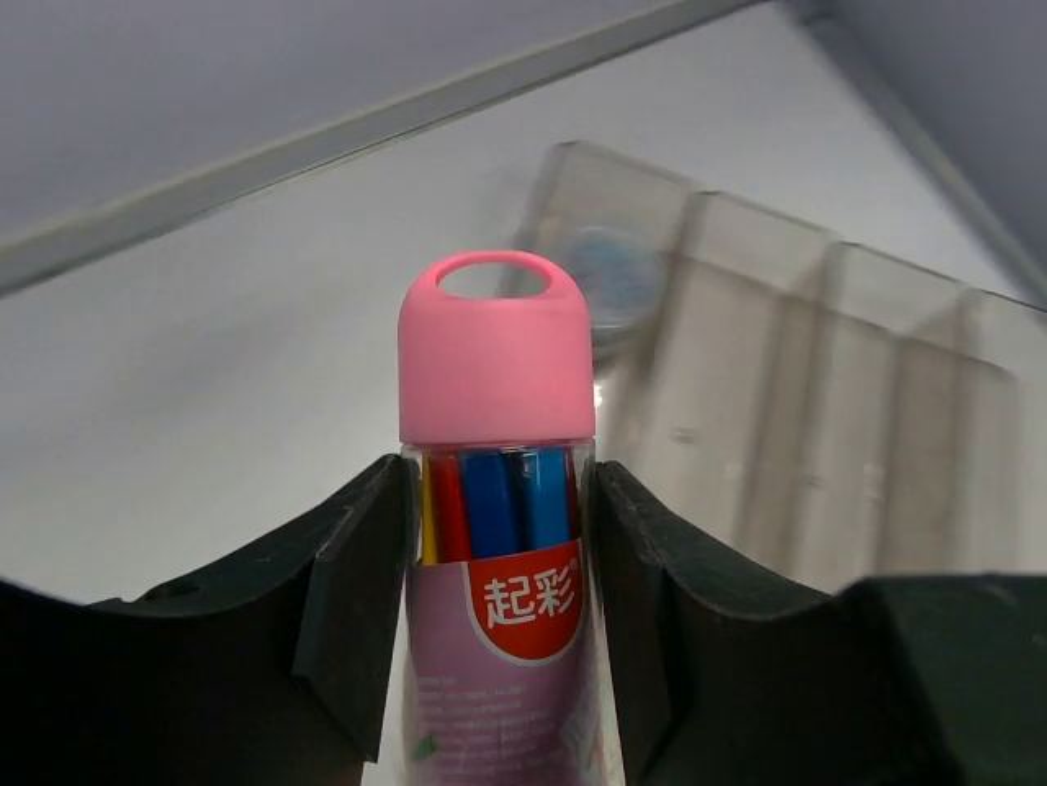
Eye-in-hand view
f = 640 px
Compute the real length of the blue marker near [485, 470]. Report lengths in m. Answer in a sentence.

The length of the blue marker near [485, 470] is about 0.020 m.

